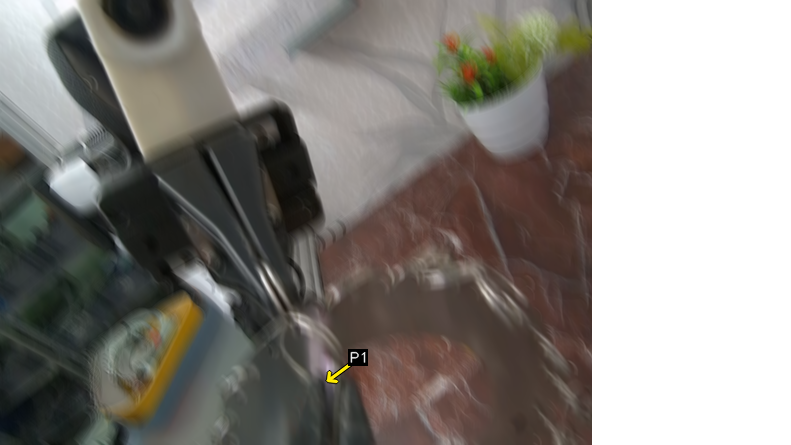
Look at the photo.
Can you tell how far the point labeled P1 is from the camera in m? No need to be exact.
0.09 metres
